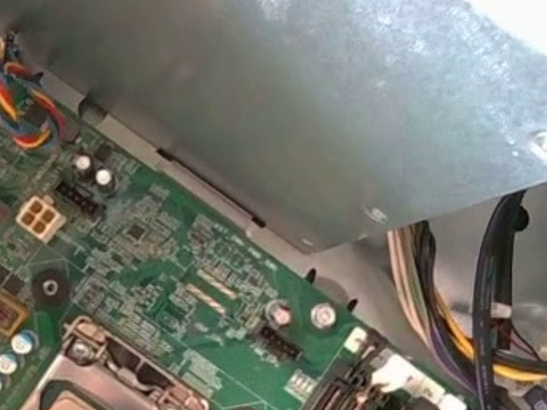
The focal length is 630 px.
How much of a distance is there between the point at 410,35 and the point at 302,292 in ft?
0.45

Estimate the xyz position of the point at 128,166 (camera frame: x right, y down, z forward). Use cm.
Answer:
(-4.8, -1.3, 20.7)

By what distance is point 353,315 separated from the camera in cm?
21.4

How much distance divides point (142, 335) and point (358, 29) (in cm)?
13.7

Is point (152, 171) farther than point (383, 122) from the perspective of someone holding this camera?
Yes

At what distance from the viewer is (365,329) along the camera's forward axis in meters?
0.21

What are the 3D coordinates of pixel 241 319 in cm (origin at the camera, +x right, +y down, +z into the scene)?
(-1.1, 3.8, 20.6)

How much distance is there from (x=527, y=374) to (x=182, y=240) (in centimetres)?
11.9

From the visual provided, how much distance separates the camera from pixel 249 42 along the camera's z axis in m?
0.11

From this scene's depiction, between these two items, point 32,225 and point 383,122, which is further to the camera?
point 32,225

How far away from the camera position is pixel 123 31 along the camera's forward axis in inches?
5.75

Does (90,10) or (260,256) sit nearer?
(90,10)

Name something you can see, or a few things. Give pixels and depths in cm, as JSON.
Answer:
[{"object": "grey power-supply box", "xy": [319, 32], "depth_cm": 9.8}]

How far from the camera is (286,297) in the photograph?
8.30 inches

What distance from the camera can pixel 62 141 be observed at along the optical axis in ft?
0.67

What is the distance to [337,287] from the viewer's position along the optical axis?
225 mm

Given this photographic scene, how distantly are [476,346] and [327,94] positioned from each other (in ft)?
0.41

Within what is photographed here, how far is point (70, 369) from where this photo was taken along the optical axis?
0.615ft
